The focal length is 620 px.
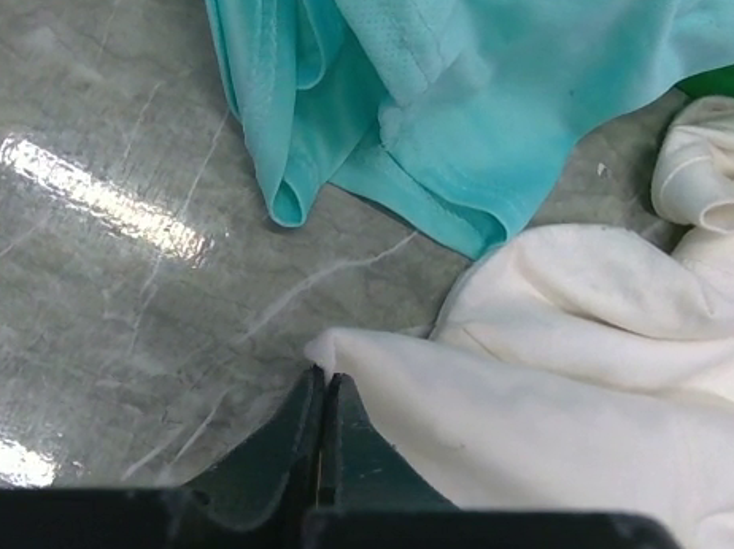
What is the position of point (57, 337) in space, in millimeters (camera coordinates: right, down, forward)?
(-93, 19, 183)

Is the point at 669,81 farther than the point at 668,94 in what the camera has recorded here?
No

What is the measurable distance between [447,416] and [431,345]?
0.024 meters

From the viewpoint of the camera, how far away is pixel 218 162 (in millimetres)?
201

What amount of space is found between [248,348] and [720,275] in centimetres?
17.3

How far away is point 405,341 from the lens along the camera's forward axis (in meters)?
0.200

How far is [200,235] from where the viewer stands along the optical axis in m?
0.198

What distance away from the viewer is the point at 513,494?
208 millimetres

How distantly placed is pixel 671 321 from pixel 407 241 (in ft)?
0.329

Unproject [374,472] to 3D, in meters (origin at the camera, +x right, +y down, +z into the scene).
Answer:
(0.001, 0.027, 0.085)

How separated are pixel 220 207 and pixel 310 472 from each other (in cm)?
12.9

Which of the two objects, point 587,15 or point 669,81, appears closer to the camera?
point 587,15

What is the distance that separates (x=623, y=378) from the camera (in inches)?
9.02

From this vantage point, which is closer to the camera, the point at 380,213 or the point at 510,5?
the point at 510,5

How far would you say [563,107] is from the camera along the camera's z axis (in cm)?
22.1

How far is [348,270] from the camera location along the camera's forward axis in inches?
8.48

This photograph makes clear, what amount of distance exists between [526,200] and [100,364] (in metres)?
0.155

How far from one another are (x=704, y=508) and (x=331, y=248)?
16.9 centimetres

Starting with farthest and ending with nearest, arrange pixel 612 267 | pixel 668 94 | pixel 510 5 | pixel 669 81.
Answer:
1. pixel 668 94
2. pixel 612 267
3. pixel 669 81
4. pixel 510 5

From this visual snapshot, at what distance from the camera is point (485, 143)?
0.223 m

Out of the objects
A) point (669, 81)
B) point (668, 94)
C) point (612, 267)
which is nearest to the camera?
point (669, 81)

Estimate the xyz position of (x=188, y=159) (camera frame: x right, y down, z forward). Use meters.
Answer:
(-0.057, -0.036, 0.198)

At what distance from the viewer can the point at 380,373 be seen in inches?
7.74
